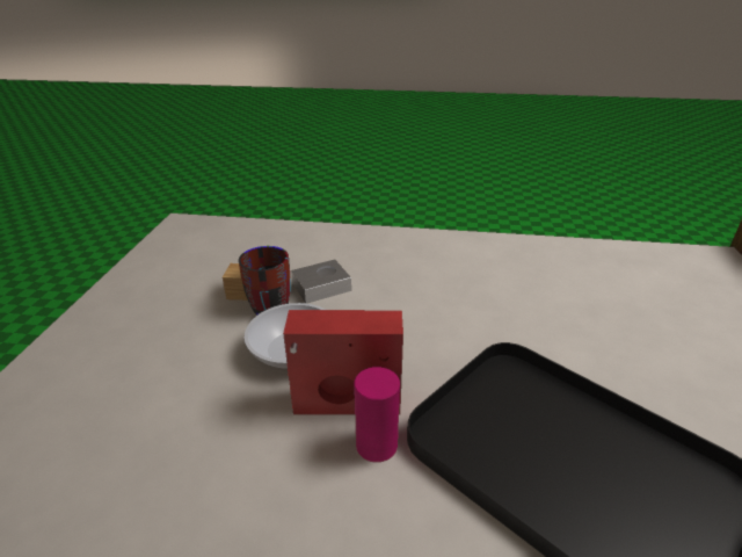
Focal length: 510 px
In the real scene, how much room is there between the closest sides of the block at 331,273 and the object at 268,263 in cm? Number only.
1.8
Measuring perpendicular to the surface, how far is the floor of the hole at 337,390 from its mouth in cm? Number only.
1.3
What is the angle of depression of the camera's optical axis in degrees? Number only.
33
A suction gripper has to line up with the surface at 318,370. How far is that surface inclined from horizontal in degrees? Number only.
90
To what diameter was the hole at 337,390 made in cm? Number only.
4.2
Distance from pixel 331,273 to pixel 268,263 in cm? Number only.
9.5
